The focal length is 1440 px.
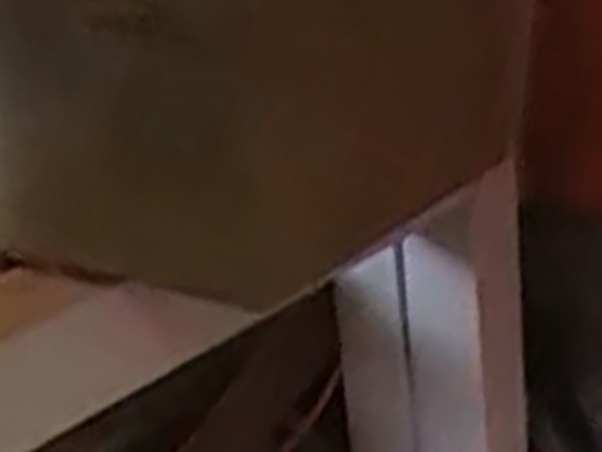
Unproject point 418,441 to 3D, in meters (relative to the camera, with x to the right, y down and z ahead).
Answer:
(0.056, 0.102, 0.685)

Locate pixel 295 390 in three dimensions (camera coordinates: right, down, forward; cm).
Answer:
(-0.2, 7.6, 68.0)

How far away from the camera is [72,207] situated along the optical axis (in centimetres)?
45.5

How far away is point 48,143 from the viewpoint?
0.448 meters

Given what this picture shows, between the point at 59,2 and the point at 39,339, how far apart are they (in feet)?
0.381

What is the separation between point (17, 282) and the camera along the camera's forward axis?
0.476 metres

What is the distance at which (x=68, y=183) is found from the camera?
452 mm

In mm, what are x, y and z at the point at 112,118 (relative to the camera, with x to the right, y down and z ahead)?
(-54, -32, 430)

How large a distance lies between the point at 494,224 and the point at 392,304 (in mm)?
61

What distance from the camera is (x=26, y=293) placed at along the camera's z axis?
1.564 ft

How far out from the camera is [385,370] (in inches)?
26.72

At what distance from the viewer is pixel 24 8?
1.423ft

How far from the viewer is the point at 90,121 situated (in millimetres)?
435

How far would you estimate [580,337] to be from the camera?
769 mm
